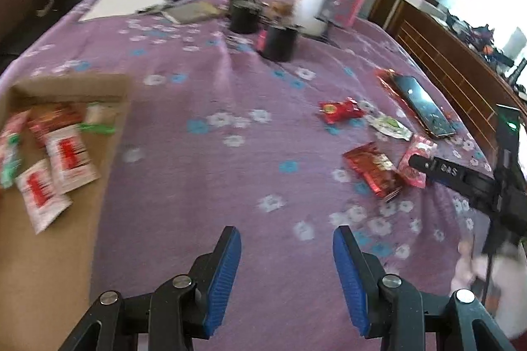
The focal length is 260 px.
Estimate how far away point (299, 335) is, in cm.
16.7
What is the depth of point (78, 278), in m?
0.136
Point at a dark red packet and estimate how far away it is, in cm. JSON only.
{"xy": [366, 160], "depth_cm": 28.9}
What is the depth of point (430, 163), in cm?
27.3
